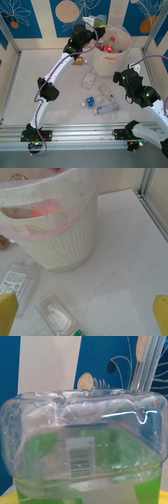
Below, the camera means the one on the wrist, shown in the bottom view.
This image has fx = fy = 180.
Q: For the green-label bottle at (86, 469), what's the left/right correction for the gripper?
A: 3 millimeters left
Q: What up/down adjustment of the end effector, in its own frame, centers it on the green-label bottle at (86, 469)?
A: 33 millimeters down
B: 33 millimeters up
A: B
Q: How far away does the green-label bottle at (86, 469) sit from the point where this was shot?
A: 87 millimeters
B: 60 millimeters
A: B
